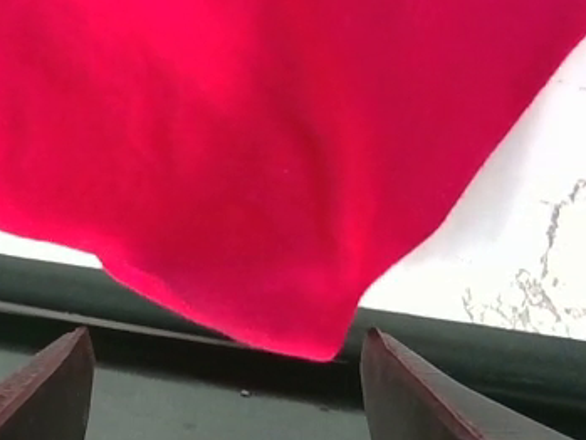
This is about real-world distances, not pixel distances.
**dist pixel (x=286, y=27) to pixel (x=235, y=434)? Round it.**
Around 5 in.

**dist pixel (x=360, y=335) to pixel (x=151, y=429)? Round it.**
Around 3 in.

**dist pixel (x=541, y=346) to pixel (x=402, y=26)? Round it.**
Around 4 in.

**What's the z-distance of pixel (x=444, y=31) from the camera? Round it.**
About 5 in from the camera.

